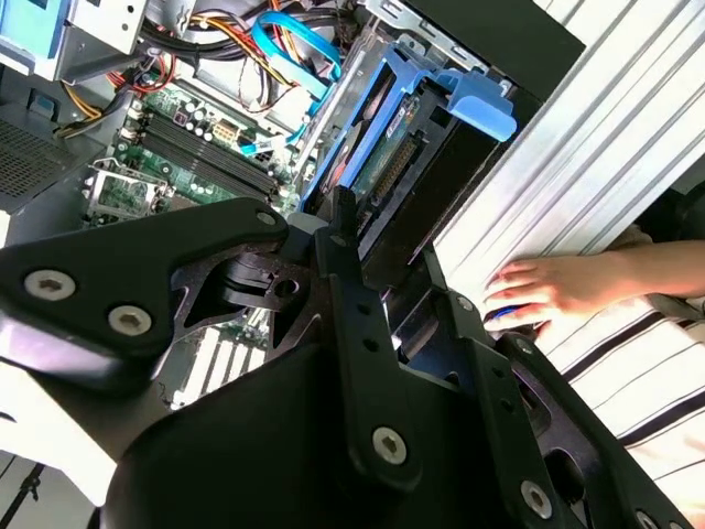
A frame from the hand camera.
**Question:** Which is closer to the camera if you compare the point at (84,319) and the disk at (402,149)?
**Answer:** point at (84,319)

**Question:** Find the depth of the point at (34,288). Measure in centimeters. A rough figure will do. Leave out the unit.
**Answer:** 6

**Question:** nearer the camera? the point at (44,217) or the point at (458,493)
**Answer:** point at (458,493)

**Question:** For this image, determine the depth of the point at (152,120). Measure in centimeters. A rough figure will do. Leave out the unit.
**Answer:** 40

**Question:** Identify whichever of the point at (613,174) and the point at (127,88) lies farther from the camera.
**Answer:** point at (613,174)

